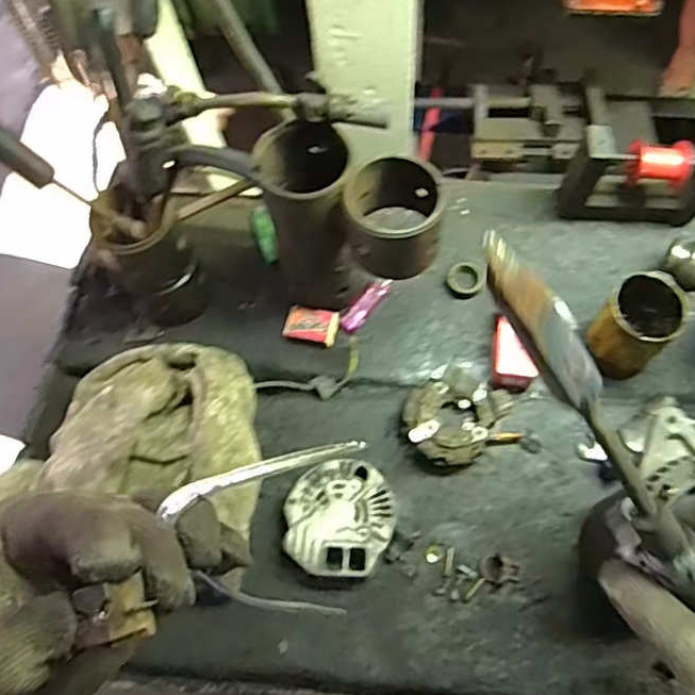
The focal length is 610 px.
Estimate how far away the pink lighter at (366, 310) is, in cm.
72.1
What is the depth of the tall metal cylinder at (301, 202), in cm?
63.2
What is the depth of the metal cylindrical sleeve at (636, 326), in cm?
64.6
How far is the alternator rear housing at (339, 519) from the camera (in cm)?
60.9
